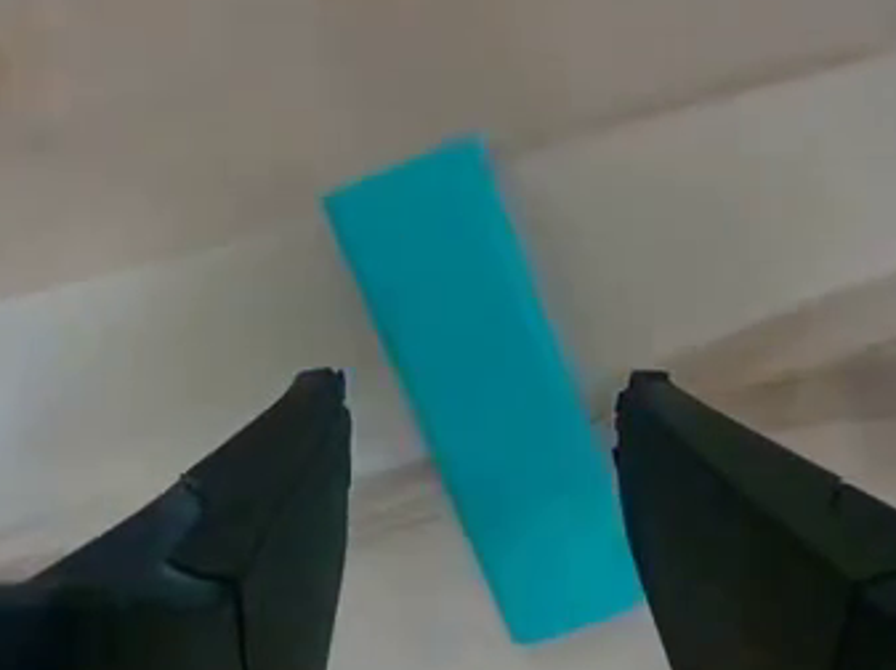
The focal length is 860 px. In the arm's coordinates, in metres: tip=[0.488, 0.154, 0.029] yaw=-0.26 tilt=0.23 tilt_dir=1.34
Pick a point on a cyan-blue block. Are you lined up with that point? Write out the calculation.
Cyan-blue block: pixel (426, 232)
Spot straight below the gripper: (476, 372)
Offset right in the picture ~ -0.008 m
Offset up in the picture ~ 0.021 m
Picture right, in the arm's axes = (cos(yaw), sin(yaw)) = (cos(-0.26), sin(-0.26)) = (0.966, -0.257)
Picture up, in the arm's axes = (-sin(yaw), cos(yaw)) = (0.257, 0.966)
Move = offset right * picture right + offset up * picture up = -0.008 * (0.966, -0.257) + 0.021 * (0.257, 0.966) = (-0.002, 0.022) m
Goal = tip + move = (0.488, 0.154) + (-0.002, 0.022) = (0.486, 0.176) m
Distance to move = sqrt((-0.002)**2 + 0.022**2) = 0.022 m
Lined up (within 0.02 m)? 0.022 >= 0.02, so no
